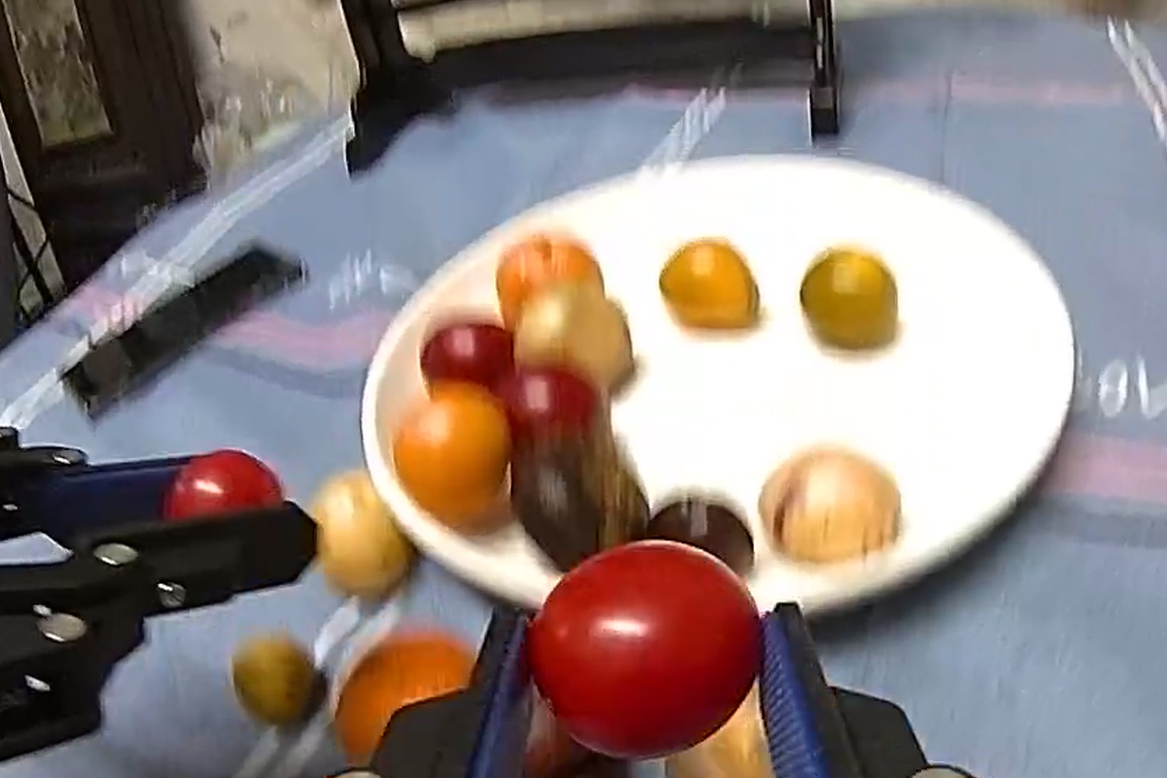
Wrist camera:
Q: When the orange at 415,664 and the red tomato at 647,639 are slid together sideways, which edge of the red tomato at 647,639 makes contact, left or right?
A: left
Q: Which way, rightward or leftward in the camera's view, must the red tomato at 647,639 be slid to knock into the orange at 415,664?
A: leftward
Q: If the hand sits mid-frame, which side of it, left or right, has less room to spare because of the white oval plate at 965,400?
A: right
